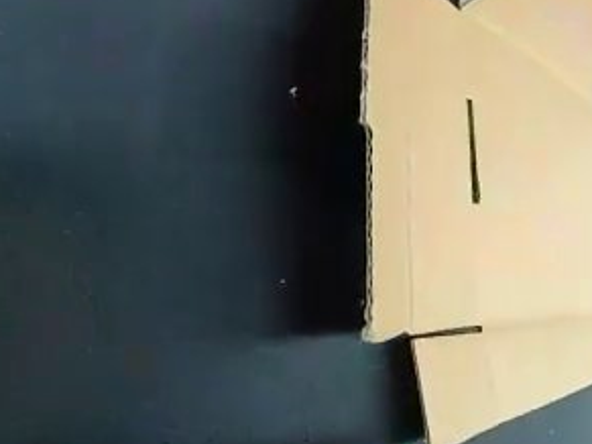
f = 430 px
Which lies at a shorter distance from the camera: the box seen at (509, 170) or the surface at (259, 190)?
The surface at (259, 190).
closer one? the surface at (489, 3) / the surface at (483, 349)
The surface at (483, 349).
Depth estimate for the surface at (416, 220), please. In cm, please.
13.1 centimetres.
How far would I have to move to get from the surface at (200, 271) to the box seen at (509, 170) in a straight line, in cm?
13.1 centimetres.
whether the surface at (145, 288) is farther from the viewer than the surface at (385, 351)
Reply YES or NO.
NO.
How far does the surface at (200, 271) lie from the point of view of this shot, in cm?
10.4 centimetres.
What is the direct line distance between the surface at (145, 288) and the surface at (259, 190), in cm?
3.9 centimetres.
